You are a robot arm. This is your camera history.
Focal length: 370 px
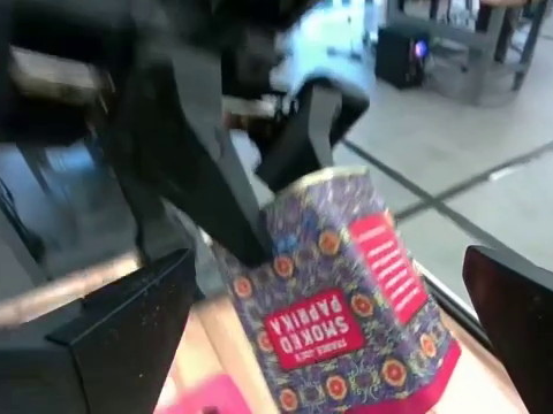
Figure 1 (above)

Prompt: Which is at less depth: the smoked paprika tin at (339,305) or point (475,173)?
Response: smoked paprika tin at (339,305)

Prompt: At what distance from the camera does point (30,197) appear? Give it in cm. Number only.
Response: 236.5

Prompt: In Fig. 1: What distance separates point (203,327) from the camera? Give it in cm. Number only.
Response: 62.9

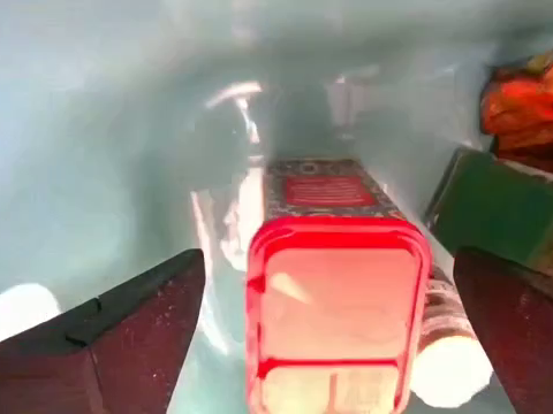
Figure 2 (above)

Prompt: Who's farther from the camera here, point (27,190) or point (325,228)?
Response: point (27,190)

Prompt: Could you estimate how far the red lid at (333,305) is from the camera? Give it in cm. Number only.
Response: 9.4

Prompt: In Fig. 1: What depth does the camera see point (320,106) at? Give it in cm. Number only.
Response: 19.1

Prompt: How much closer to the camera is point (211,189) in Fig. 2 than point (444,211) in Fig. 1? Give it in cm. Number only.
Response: 189.7

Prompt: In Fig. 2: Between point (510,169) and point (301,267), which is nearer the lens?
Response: point (301,267)

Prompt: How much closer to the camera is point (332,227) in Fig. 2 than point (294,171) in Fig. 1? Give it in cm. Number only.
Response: 10.2

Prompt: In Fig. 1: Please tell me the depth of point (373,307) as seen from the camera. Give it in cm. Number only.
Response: 11.4

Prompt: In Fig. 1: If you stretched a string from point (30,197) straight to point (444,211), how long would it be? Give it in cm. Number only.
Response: 245.1

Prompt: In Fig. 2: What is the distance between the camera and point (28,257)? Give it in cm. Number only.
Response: 18.4

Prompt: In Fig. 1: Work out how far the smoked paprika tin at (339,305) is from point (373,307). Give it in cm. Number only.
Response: 1.1

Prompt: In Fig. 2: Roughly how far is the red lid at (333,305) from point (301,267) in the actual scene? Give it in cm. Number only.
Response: 1.4

